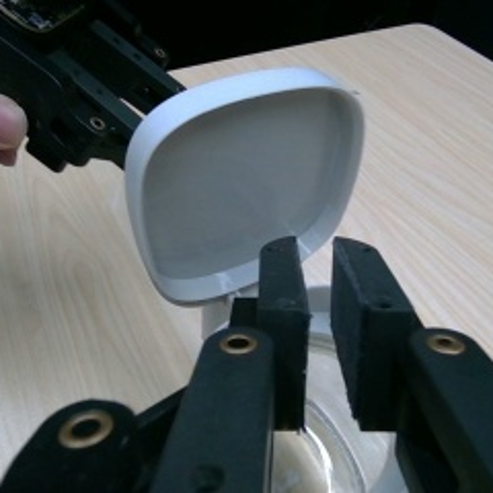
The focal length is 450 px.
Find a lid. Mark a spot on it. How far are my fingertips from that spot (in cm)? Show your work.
Where the fingertips would meet: at (311, 272), depth ≈ 11.2 cm
Lid: at (245, 150), depth ≈ 13.3 cm
Forward = object depth − fingertip depth = 13.3 − 11.2 = 2.1 cm
Right of the fingertips ≈ -1.8 cm
Down from the fingertips ≈ -3.5 cm
Straight-line distance = √(forward² + right² + down²) = √(2.1² + (-1.8)² + (-3.5)²) = 4.5 cm
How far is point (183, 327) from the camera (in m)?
0.266
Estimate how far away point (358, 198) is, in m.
0.357
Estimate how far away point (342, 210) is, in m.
0.163
